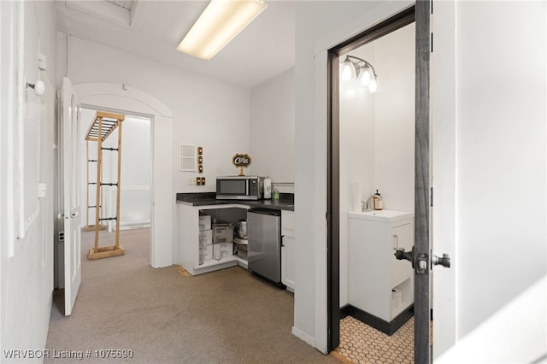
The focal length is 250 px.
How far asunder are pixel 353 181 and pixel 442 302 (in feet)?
4.54

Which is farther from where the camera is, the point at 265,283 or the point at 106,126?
the point at 106,126

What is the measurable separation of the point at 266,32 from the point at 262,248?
2.30 metres

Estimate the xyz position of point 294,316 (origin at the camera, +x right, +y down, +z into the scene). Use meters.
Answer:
(0.16, 1.03, 1.92)

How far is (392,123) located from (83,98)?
3.27 metres

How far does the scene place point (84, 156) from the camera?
601 cm

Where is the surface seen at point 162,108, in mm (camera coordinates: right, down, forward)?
(-1453, -960, 3279)

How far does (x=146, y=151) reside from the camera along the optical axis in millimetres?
6379

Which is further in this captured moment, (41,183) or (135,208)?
(135,208)

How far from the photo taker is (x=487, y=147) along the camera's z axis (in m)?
0.82

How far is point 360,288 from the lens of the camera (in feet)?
6.73

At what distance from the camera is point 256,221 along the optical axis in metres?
2.87

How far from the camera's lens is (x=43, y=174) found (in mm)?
1530

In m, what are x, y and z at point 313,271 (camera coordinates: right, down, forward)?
(0.27, 0.61, 1.72)

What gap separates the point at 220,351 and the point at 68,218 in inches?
65.7

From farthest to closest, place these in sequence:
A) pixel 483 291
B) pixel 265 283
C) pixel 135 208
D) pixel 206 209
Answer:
pixel 135 208
pixel 206 209
pixel 265 283
pixel 483 291

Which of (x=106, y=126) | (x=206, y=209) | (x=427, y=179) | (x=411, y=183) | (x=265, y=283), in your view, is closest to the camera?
(x=427, y=179)

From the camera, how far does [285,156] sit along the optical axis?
3463 millimetres

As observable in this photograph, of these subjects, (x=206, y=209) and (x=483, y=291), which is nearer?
(x=483, y=291)

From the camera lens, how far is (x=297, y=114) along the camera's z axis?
1847mm

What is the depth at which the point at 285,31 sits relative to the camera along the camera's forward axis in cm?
257

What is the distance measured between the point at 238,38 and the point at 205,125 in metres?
1.39

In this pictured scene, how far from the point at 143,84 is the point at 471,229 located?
358 centimetres
